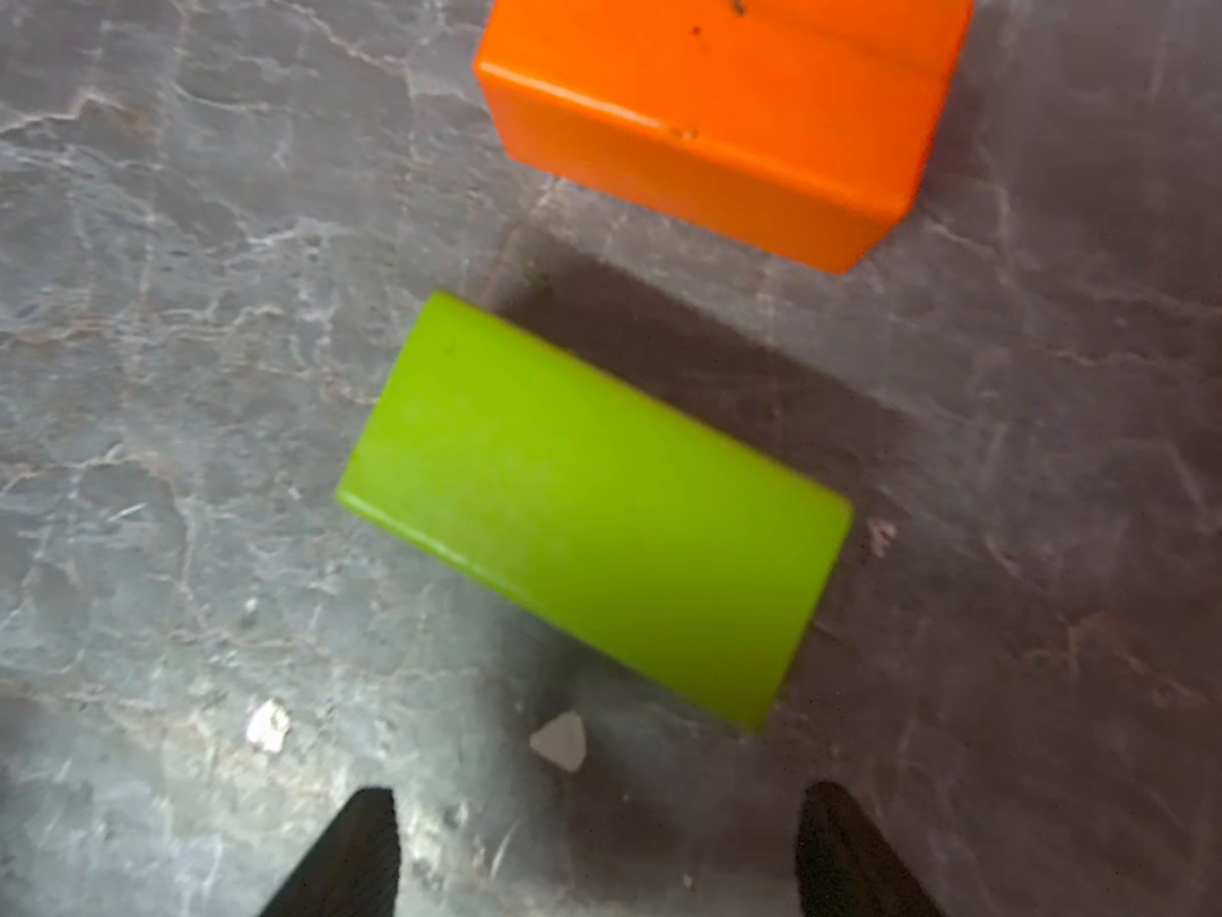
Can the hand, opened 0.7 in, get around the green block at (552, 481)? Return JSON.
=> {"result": false}
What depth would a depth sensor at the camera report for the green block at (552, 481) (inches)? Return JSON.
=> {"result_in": 3.9}
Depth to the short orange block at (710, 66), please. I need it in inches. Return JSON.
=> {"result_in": 3.9}
